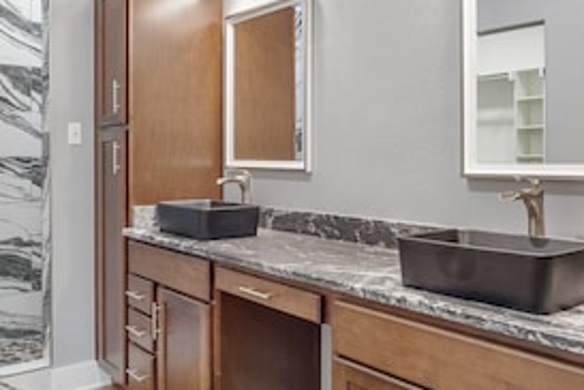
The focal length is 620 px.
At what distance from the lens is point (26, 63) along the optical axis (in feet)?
12.7

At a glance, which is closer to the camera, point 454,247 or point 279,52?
point 454,247

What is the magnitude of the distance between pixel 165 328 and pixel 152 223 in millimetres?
547

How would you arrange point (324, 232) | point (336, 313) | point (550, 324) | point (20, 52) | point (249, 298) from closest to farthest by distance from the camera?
point (550, 324), point (336, 313), point (249, 298), point (324, 232), point (20, 52)

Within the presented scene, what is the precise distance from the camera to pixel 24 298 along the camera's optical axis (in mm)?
3931

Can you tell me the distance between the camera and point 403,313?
61.7 inches

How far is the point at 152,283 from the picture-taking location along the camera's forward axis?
8.85 feet

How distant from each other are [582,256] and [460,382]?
1.31 feet

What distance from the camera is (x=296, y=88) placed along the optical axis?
8.93 feet

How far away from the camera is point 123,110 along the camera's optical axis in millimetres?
2970

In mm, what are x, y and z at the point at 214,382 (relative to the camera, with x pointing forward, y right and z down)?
(2360, -296, 701)

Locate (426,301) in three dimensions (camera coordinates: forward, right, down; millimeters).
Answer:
(1496, 314, 246)

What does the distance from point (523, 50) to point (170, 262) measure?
1553 mm

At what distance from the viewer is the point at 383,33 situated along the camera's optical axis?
2.36 metres

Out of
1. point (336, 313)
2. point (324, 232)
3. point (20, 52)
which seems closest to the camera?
point (336, 313)

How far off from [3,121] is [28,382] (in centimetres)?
164

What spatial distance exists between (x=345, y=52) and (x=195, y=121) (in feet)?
3.18

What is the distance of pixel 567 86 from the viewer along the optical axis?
1.85m

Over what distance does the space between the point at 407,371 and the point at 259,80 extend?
5.77ft

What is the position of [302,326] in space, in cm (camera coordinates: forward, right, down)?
(262, 4, 54)

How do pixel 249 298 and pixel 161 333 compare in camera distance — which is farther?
pixel 161 333

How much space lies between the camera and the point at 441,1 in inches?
84.6

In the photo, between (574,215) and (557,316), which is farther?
(574,215)
